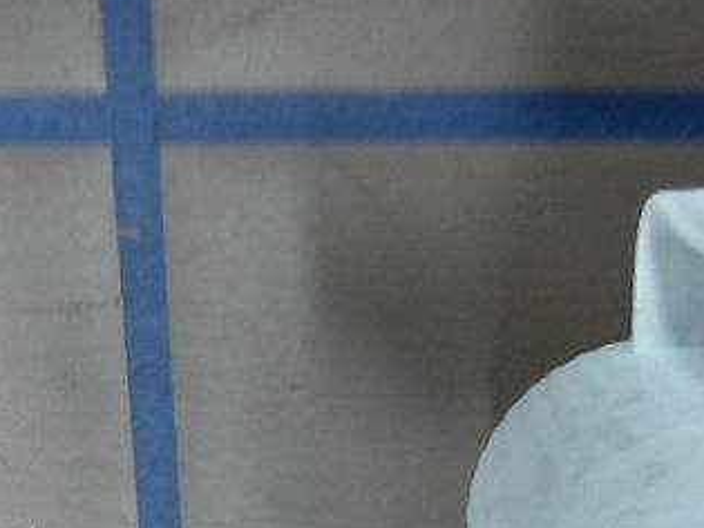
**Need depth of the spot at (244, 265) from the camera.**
roughly 9 in

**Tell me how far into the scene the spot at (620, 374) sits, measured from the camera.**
roughly 7 in

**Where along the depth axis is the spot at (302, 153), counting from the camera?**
roughly 9 in

